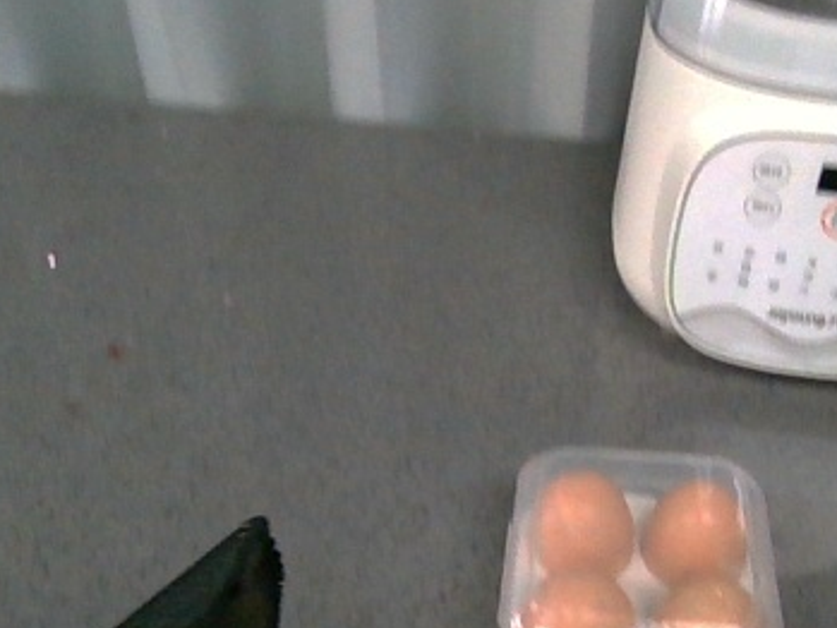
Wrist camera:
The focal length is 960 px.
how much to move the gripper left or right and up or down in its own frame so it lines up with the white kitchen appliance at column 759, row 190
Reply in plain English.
Aligning the claw with the white kitchen appliance at column 759, row 190 in the gripper frame takes 3.6 inches to the right and 3.7 inches down.
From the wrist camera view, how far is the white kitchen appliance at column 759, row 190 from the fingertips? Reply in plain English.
Distance from the claw tips to the white kitchen appliance at column 759, row 190 is estimated at 15.0 inches.
